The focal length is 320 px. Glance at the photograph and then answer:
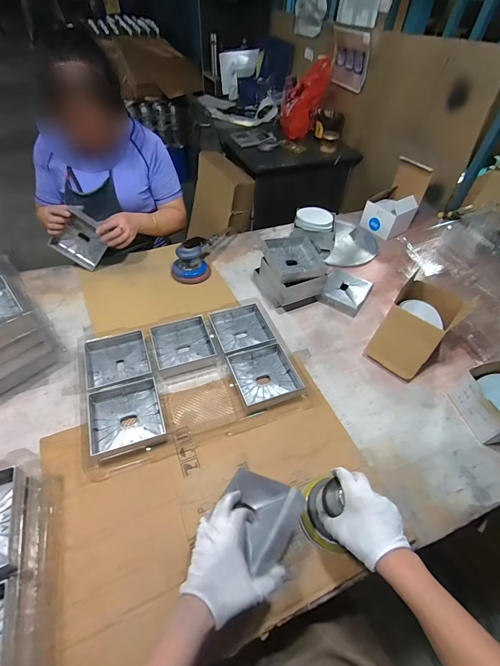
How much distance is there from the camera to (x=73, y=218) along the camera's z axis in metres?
0.926

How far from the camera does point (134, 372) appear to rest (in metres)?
0.749

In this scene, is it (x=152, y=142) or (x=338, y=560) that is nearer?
(x=338, y=560)

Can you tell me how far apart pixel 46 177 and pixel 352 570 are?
133.7 centimetres

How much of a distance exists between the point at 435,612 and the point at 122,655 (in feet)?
1.363

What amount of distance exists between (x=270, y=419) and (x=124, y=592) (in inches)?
14.44

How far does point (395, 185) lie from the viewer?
129.9 centimetres

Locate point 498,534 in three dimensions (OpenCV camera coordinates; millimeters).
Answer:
(769, 623, 1004)

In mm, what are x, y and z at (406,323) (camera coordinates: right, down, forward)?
(371, -22, 767)

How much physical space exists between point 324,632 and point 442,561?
0.857 meters

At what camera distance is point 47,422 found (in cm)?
66.9

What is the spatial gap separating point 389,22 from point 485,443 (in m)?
2.041

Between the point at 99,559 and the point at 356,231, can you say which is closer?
the point at 99,559

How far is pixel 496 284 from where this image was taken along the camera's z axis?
92.9 cm

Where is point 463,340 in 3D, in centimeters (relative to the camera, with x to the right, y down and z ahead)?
(58.6, 2.1, 89.1)

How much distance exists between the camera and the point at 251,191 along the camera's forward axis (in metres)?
1.718

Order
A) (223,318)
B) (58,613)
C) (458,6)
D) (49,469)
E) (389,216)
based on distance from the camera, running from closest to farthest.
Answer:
(58,613)
(49,469)
(223,318)
(389,216)
(458,6)

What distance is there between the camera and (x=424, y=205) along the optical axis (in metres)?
1.425

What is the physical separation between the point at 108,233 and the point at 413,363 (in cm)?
88.4

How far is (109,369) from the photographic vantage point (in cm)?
75.5

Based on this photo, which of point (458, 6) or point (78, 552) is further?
point (458, 6)

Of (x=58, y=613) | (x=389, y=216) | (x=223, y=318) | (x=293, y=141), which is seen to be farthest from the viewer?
(x=293, y=141)

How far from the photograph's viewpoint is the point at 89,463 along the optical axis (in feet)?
1.981
